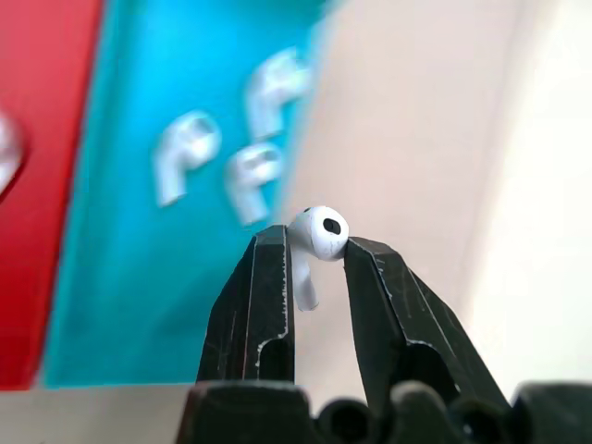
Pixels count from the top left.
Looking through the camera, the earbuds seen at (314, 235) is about 10 centimeters away.
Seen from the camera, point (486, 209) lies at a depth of 21 centimeters.
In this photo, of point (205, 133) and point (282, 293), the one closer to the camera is point (282, 293).
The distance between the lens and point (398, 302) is 7 centimeters.
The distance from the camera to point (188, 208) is 13 centimeters.
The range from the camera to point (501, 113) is 20 centimeters.
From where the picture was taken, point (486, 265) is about 22 centimeters away.
